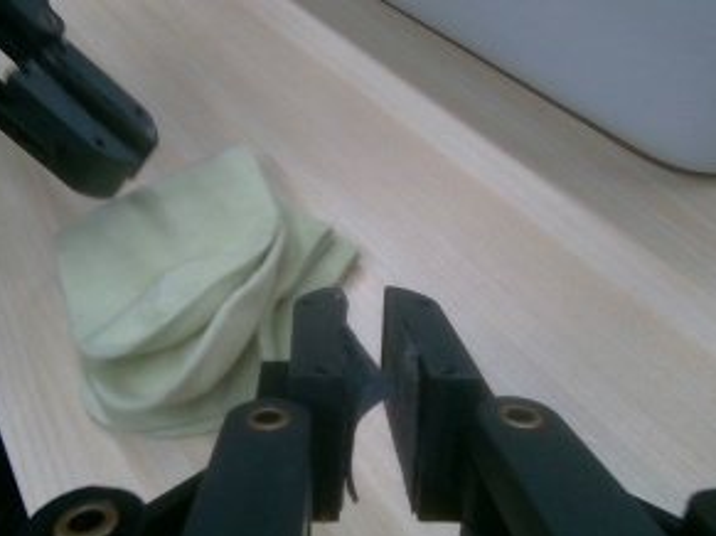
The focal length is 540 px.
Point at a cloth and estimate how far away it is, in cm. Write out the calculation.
Location: (198, 239)
Edge pixels: (86, 392), (269, 190)
Size in pixels = √((269 - 86)² + (392 - 190)²) = 273 px
Actual size ≈ 9.6 cm
Depth = focal length · actual size / size in pixels = 540 · 9.6 / 273 = 19.0 cm
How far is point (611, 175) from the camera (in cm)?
19.5
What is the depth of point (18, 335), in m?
0.199
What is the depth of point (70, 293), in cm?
19.8
